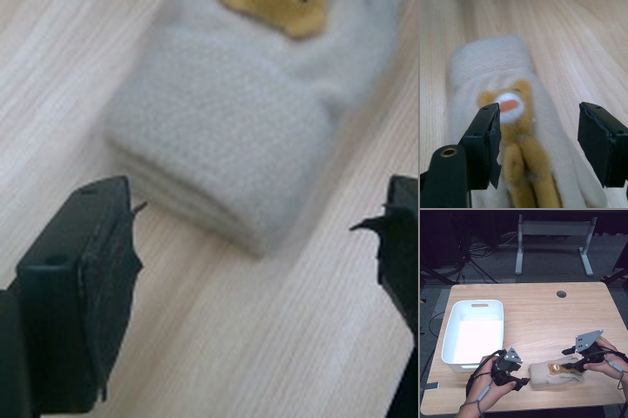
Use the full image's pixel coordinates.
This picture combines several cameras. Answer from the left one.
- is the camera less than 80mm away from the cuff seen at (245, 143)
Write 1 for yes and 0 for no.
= 0
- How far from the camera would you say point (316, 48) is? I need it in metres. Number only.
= 0.186
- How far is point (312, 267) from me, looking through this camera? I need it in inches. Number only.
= 8.1
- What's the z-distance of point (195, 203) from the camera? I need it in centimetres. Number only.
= 18.5
